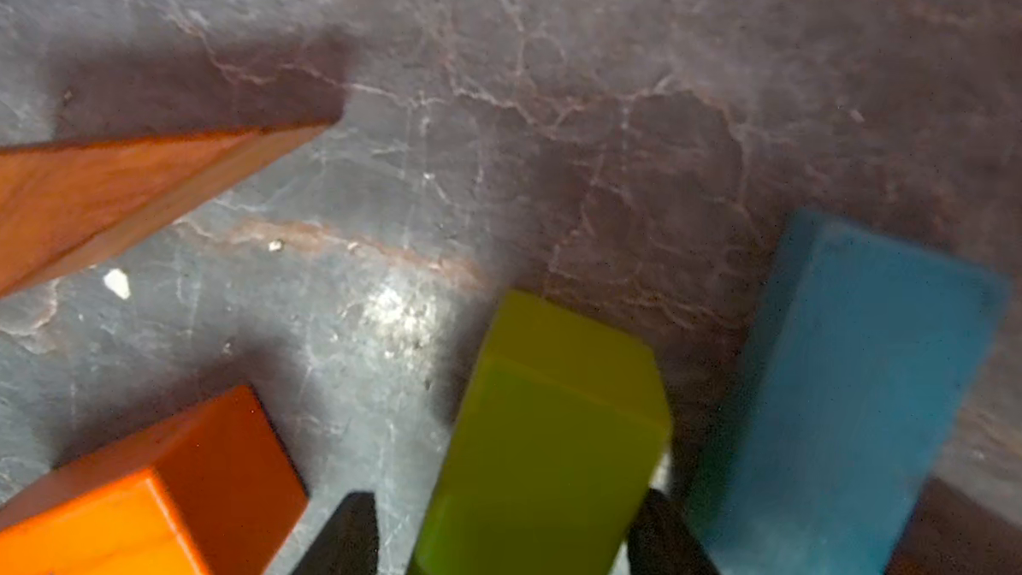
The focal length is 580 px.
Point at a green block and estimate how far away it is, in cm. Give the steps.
Pixel: (559, 443)
Endpoints: (435, 486), (614, 559)
Apparent span = sqrt((614 - 435)^2 + (559 - 486)^2) = 193 px
Actual span ≈ 2.9 cm
Depth = focal length * actual span / apparent span = 580 * 2.9 / 193 = 8.7 cm
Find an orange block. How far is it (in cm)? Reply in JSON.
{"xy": [132, 547], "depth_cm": 10.2}
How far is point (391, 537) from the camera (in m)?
0.127
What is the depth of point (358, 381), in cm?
12.1
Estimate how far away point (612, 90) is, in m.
0.104
